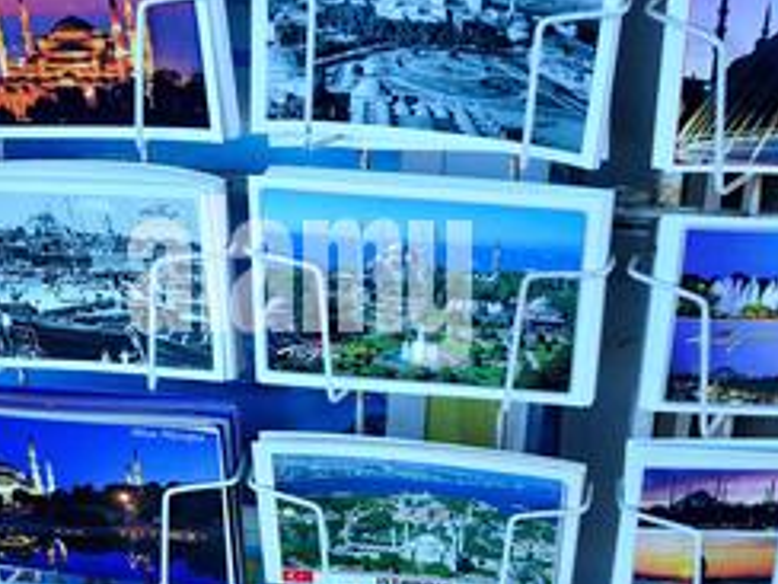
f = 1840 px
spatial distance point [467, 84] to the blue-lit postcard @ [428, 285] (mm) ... 87
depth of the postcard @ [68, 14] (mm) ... 747
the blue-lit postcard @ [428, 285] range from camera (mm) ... 764
